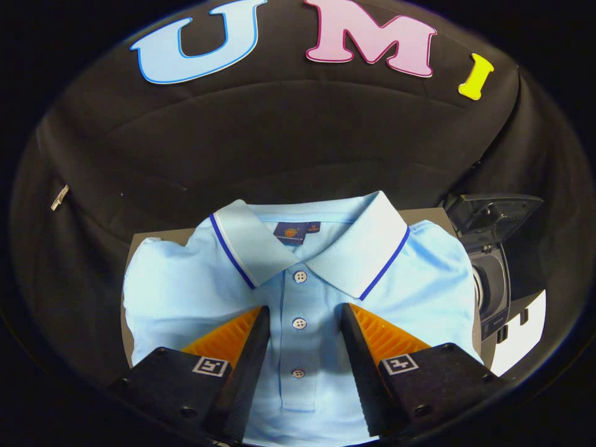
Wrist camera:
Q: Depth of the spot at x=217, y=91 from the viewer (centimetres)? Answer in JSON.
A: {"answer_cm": 36.9}
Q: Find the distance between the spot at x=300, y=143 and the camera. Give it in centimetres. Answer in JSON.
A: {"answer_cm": 57.9}
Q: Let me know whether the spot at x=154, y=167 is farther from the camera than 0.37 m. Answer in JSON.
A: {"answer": true}
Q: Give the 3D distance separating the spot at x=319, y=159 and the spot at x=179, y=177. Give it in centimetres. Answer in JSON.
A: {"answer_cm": 50.1}
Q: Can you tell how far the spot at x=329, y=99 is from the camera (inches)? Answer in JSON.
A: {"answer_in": 17.7}
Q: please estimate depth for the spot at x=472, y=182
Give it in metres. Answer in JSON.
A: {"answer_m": 0.727}
